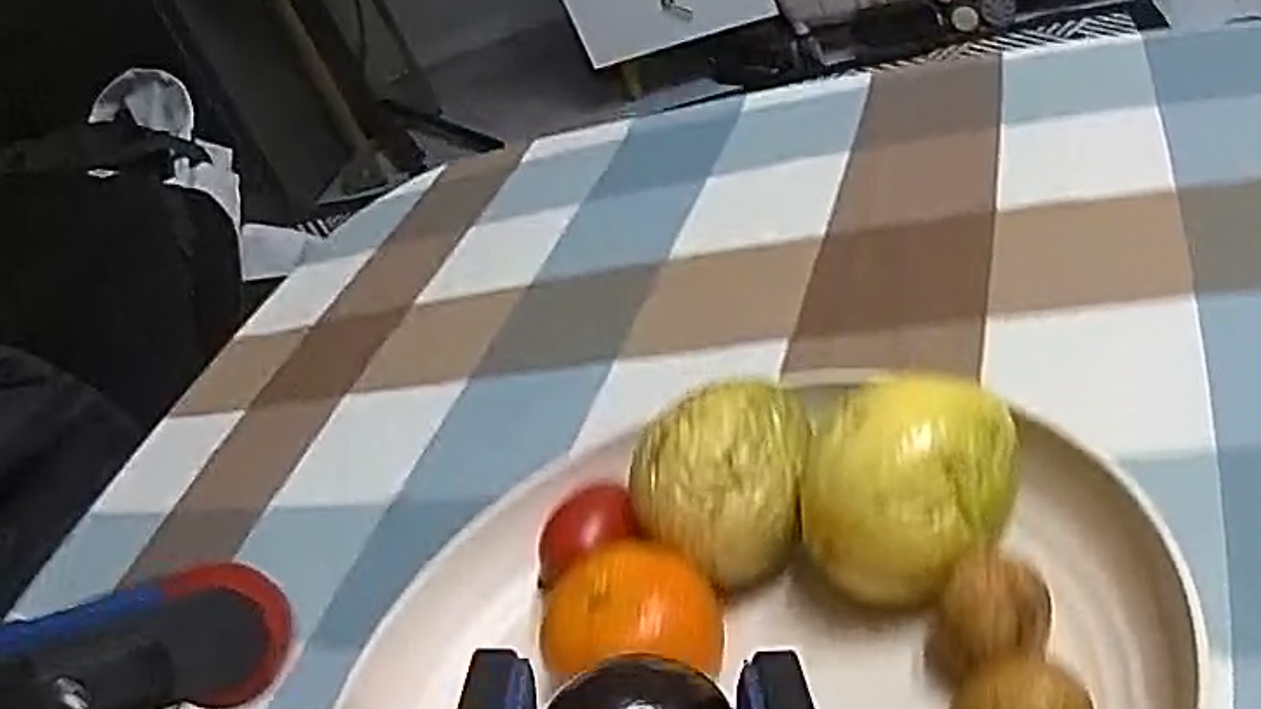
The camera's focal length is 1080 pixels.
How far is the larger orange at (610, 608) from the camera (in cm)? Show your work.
True size ≈ 3.9 cm
Edge pixels: (544, 608), (720, 608)
Size in pixels = 720 − 544 = 176 px
Depth = focal length × true size / size in pixels = 1080 × 3.9 / 176 = 23.9 cm
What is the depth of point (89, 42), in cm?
191.9
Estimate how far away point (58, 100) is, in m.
2.036
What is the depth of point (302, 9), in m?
2.129
